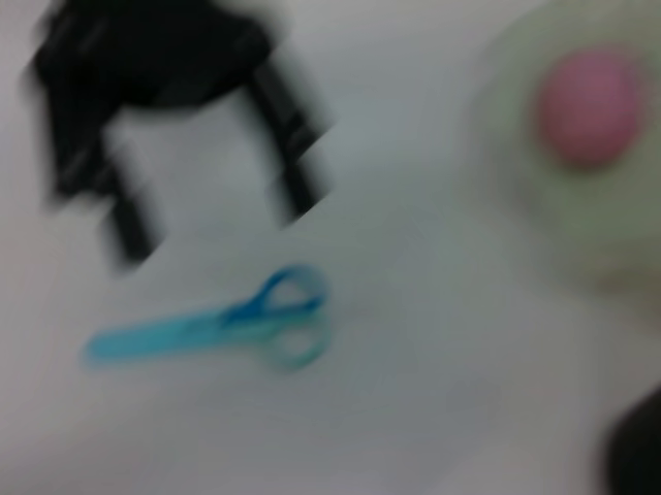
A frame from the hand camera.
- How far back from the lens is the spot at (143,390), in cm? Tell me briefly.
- The range from the camera to the spot at (143,390) is 31.7 cm.
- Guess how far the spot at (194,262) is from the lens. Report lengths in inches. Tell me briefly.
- In camera coordinates, the spot at (194,262) has a depth of 14.1 in.
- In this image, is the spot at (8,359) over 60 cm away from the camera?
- No
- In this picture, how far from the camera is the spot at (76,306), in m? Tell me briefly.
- The range from the camera to the spot at (76,306) is 0.340 m.
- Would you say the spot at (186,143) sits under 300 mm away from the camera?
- No
